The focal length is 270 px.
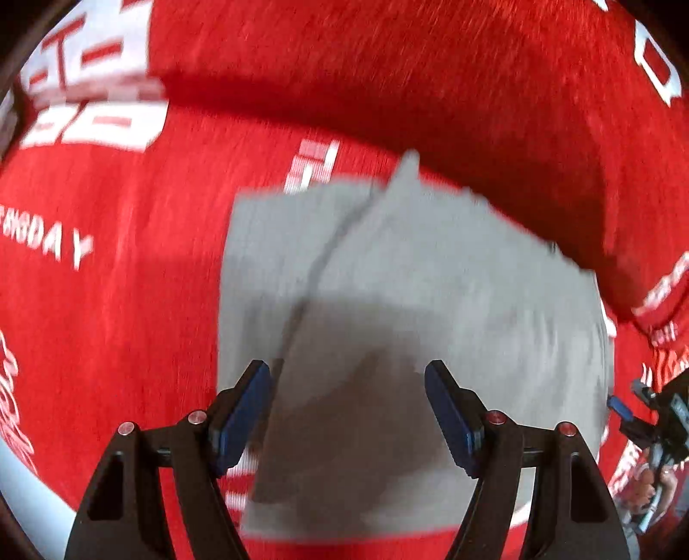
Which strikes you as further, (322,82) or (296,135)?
(296,135)

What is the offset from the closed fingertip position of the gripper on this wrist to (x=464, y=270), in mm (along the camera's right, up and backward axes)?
(110, 55, -98)

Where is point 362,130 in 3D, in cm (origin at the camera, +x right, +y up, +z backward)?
(1.6, 16.2, -23.1)

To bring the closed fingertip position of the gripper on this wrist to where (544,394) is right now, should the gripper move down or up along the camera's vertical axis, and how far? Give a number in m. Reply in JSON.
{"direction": "down", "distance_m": 0.080}

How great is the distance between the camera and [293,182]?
23.0cm

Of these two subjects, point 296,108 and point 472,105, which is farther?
point 296,108

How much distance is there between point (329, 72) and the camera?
0.165m

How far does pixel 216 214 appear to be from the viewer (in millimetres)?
208

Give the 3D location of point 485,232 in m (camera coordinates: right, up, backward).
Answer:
(0.147, 0.063, -0.250)

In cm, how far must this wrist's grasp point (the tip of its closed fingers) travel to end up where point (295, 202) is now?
15.2

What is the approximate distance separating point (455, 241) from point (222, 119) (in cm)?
27.4

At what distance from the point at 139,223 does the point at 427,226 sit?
271mm

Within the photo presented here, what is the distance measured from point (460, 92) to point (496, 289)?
186 millimetres

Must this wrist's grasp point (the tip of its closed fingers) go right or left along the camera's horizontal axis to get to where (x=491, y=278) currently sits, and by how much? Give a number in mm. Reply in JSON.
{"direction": "right", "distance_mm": 144}

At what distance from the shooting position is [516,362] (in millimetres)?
221

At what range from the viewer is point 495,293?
0.762ft

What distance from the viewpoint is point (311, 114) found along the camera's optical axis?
219 millimetres

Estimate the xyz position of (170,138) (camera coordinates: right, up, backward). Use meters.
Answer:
(-0.186, 0.163, -0.200)

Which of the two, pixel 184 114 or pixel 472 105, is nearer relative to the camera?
pixel 472 105

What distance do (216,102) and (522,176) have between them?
337 mm

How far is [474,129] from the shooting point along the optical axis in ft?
0.605

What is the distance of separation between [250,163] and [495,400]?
0.324m

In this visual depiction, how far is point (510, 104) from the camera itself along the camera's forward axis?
14.4cm

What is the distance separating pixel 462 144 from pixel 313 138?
0.150 metres

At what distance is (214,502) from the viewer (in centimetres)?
4.1
